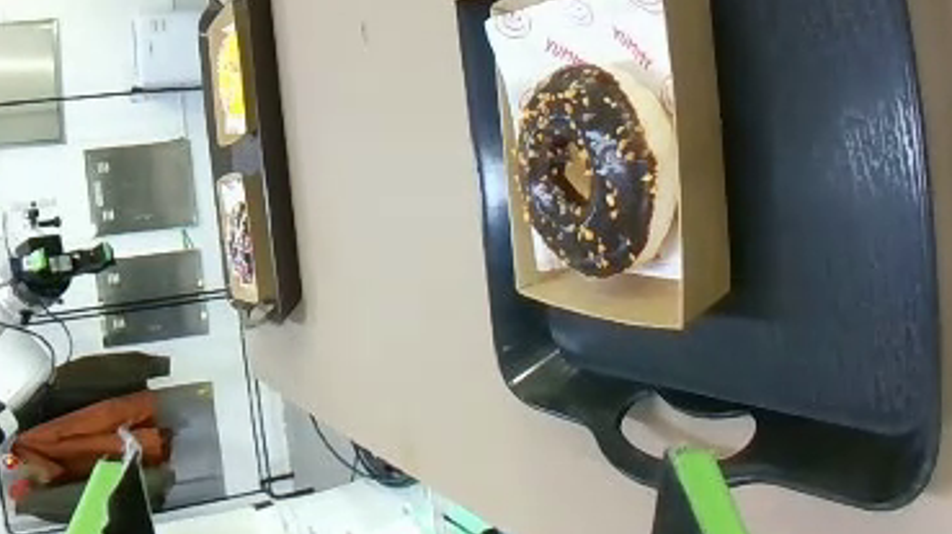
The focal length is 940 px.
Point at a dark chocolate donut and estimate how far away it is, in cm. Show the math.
Pixel: (576, 117)
Endpoints: (588, 65), (588, 274)
Span in pixels = 274 - 65 = 209 px
Physical span ≈ 8.9 cm
Depth = focal length · physical span / span in pixels = 940 · 8.9 / 209 = 40.0 cm
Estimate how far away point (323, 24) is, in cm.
80.7
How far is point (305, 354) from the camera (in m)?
0.982
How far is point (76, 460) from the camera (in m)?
4.045
